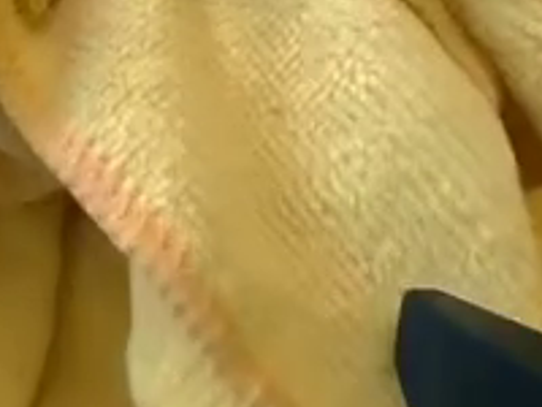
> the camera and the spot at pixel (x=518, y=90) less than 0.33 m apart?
Yes
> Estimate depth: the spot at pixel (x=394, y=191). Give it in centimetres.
12.0 cm
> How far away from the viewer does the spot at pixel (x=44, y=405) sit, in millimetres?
151 mm
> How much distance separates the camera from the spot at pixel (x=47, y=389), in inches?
6.0 in
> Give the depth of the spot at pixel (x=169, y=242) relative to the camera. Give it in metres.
0.113 m
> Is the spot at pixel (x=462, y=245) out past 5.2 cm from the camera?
Yes
